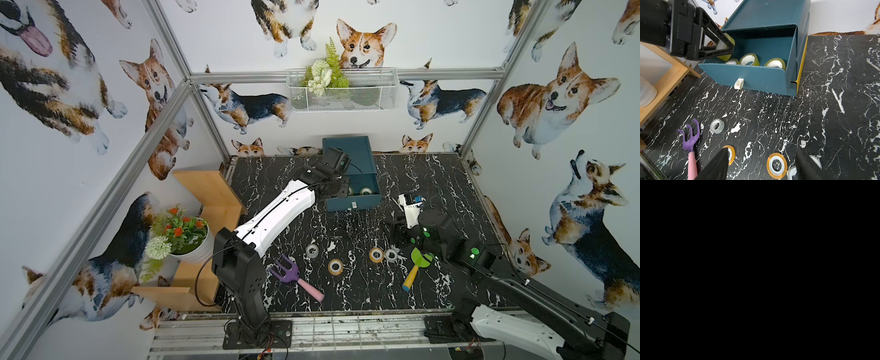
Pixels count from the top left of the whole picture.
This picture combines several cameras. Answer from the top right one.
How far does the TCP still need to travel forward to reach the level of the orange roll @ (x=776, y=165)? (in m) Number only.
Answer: 0.104
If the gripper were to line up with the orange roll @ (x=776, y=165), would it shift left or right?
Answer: right
